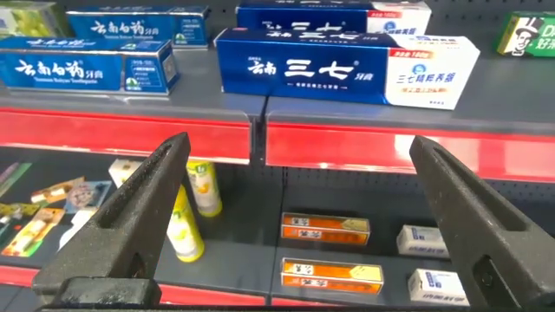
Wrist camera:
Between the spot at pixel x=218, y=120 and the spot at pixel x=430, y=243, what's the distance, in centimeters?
53.0 centimeters
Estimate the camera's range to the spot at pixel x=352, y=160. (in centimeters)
26.5 centimeters
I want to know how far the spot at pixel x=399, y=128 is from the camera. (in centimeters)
25.0 centimeters
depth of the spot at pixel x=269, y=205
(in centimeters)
66.6 centimeters
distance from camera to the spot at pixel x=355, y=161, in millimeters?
265 millimeters
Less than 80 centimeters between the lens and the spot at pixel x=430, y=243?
Yes
